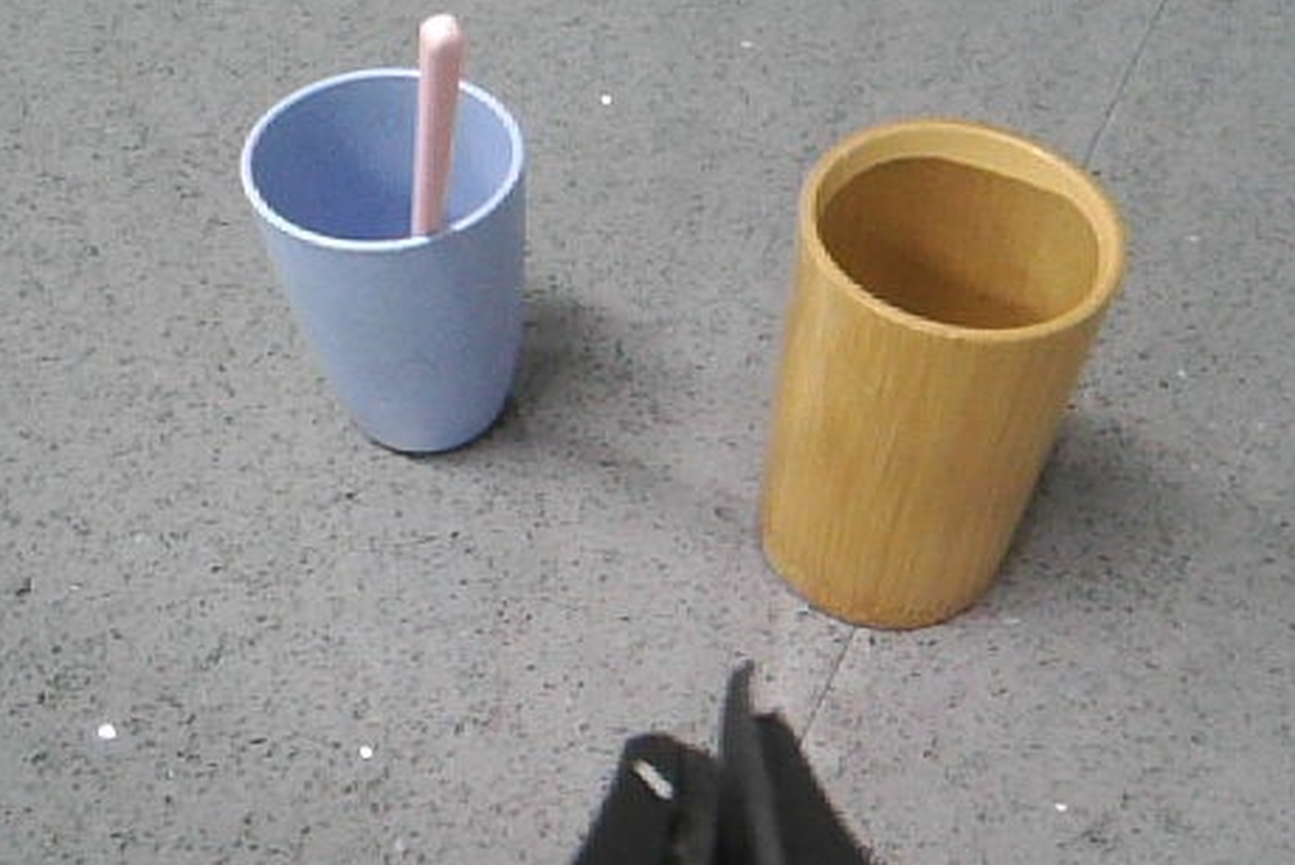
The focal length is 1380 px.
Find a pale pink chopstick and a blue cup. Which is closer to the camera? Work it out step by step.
Pale pink chopstick: at (443, 38), depth ~ 27.4 cm
Blue cup: at (409, 319), depth ~ 39.4 cm
Depths: 27.4 < 39.4
Answer: pale pink chopstick
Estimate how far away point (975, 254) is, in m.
0.40
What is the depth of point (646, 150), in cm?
56.4
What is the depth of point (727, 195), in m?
0.55
